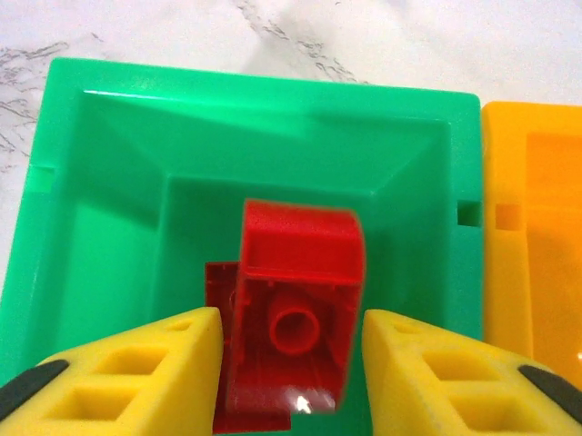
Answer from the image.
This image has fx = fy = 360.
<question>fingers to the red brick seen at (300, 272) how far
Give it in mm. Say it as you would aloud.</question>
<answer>thirty millimetres</answer>
